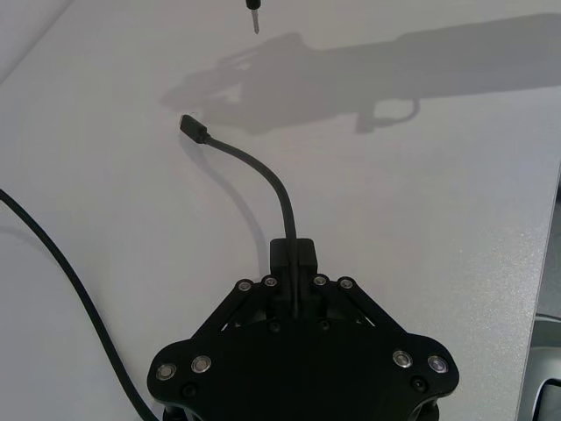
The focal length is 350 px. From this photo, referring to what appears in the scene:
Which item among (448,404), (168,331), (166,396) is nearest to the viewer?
(166,396)

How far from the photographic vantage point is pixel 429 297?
0.183m

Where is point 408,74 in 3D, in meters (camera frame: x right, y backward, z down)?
(0.101, -0.269, -0.108)

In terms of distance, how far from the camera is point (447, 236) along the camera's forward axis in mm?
199

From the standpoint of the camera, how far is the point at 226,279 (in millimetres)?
209

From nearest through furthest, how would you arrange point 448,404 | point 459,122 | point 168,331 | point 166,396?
1. point 166,396
2. point 448,404
3. point 168,331
4. point 459,122

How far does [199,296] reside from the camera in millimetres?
206

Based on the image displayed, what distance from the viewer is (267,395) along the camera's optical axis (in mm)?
91

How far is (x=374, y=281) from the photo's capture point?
192 millimetres

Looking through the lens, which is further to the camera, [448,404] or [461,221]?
[461,221]

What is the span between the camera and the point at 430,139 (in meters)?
0.235

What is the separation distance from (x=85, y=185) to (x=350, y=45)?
0.810ft

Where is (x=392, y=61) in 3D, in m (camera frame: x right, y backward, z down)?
(0.092, -0.279, -0.122)

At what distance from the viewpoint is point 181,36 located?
0.361m

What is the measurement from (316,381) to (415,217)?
141 mm

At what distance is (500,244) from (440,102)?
115mm

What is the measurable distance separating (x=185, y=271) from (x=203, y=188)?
64 millimetres

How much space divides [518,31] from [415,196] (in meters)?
0.180

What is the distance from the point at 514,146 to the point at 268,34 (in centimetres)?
23.6

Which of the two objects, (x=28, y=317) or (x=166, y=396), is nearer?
(x=166, y=396)

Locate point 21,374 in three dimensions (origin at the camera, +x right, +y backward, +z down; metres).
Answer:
(-0.149, -0.197, 0.093)

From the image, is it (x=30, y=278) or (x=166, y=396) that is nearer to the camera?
(x=166, y=396)

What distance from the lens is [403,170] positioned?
8.91 inches
